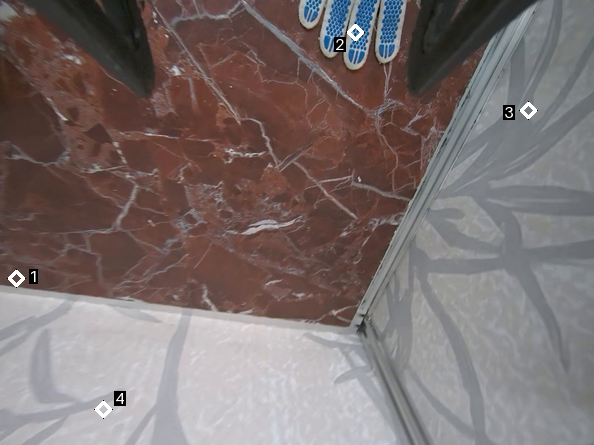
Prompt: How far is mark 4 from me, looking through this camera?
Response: 32 cm

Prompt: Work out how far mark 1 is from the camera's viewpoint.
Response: 37 cm

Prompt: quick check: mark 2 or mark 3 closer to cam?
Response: mark 2

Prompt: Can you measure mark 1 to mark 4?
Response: 25 cm

